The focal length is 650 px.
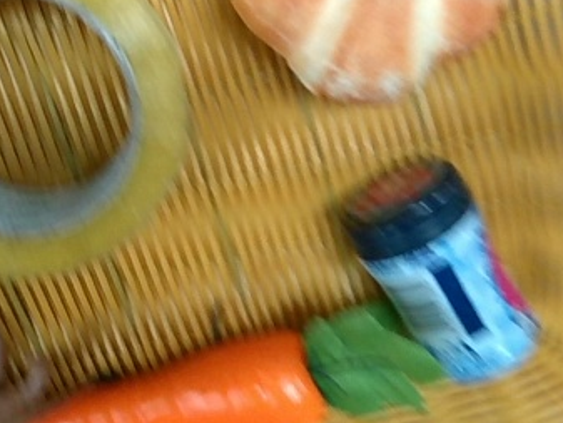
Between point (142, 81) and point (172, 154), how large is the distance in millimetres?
26

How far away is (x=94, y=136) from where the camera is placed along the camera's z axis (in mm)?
251

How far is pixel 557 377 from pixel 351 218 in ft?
0.393

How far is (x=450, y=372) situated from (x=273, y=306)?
0.077m

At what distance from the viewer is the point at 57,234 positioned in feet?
0.705

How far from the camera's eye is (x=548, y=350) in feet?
0.961

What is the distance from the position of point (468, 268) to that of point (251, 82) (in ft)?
0.353

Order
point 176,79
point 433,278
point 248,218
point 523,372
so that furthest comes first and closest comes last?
1. point 523,372
2. point 248,218
3. point 433,278
4. point 176,79

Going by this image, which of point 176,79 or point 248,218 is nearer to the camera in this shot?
point 176,79

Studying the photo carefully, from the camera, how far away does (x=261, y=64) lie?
0.830 feet

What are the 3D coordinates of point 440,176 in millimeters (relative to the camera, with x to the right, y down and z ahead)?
(57, -13, 242)

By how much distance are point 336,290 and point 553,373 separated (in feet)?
0.329

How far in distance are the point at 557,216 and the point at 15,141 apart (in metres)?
0.221

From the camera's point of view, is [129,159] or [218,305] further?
[218,305]

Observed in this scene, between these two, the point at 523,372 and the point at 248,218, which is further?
the point at 523,372

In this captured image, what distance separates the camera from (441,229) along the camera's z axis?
23.6 cm

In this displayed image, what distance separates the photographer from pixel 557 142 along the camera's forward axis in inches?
10.27

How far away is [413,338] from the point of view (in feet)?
0.821

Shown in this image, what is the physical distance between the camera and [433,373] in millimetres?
234

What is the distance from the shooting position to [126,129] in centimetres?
25.1

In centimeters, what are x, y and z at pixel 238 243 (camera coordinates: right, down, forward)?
(-1.9, 1.3, 27.2)

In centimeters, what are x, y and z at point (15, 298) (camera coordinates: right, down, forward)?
(-11.2, 3.7, 26.4)

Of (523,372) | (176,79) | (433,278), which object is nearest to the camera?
(176,79)
